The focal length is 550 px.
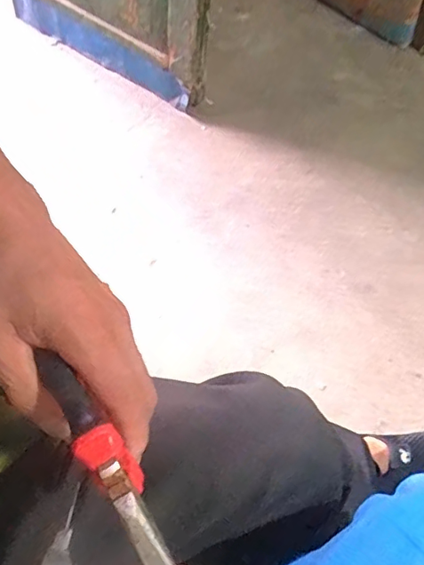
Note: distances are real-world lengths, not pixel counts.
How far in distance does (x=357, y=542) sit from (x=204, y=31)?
108.7cm

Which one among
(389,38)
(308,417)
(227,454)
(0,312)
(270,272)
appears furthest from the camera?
(389,38)

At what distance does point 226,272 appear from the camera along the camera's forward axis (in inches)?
45.23

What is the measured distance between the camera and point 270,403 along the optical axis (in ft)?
1.29

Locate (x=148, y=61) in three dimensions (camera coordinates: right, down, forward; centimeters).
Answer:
(-14.8, -48.4, 129.7)

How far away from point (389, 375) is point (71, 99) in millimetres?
968

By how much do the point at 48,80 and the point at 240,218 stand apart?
603 mm

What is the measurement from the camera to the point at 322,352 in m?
1.07

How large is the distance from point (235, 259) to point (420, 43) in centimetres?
77.5

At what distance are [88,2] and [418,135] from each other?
824 mm

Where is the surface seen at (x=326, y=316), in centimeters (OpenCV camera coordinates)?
(22.6, 7.4, 111.1)

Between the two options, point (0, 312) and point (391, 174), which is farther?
point (391, 174)

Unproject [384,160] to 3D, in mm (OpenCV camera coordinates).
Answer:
(391, -270, 1345)

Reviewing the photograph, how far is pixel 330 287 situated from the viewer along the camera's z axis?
115.2cm

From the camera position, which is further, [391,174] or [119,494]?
[391,174]

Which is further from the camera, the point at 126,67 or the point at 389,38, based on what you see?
the point at 389,38

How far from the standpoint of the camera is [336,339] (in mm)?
1081

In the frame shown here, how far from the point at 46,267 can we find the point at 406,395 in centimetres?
91.5

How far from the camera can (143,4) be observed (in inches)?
47.01

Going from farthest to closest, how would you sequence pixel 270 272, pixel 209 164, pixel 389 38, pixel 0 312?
pixel 389 38 → pixel 209 164 → pixel 270 272 → pixel 0 312

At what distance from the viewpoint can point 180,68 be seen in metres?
1.25

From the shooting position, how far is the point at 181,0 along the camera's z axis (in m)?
1.14

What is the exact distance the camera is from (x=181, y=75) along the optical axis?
1.26 metres
